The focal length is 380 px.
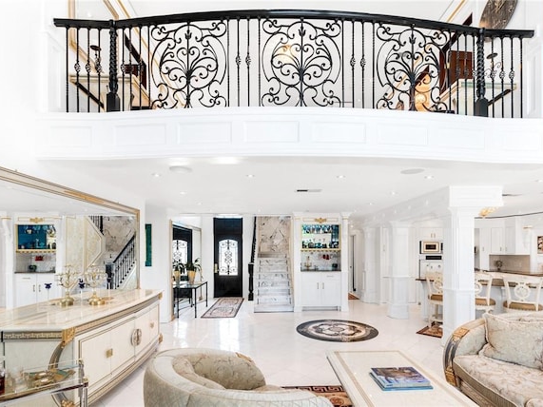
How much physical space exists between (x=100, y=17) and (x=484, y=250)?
10.7 meters

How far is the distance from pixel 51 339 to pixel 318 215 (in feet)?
23.4

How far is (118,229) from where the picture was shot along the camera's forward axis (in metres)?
5.60

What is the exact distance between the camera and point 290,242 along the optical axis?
10976 mm

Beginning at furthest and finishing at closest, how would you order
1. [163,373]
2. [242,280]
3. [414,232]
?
[242,280]
[414,232]
[163,373]

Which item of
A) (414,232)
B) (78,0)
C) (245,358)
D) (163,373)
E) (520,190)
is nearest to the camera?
(163,373)

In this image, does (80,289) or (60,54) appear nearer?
(60,54)

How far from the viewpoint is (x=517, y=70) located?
403cm

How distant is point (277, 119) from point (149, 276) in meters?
6.07

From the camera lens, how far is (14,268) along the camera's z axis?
126 inches

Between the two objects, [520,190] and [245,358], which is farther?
[520,190]

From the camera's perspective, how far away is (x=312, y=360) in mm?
5384

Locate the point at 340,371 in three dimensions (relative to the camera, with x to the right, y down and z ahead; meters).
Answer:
(0.63, 1.51, 3.42)

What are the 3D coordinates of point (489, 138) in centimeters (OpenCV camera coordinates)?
(196, -59, 339)

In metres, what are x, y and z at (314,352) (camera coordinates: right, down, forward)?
(0.66, 2.28, 5.82)

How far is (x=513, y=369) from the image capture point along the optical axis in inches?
137

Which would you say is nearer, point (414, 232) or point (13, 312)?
point (13, 312)

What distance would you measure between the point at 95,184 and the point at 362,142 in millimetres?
3243

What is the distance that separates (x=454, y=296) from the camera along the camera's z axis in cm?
560

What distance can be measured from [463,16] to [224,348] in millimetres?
6202

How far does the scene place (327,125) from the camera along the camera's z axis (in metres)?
3.14

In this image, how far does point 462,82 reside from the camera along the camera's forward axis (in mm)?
3744

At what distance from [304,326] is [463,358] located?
164 inches
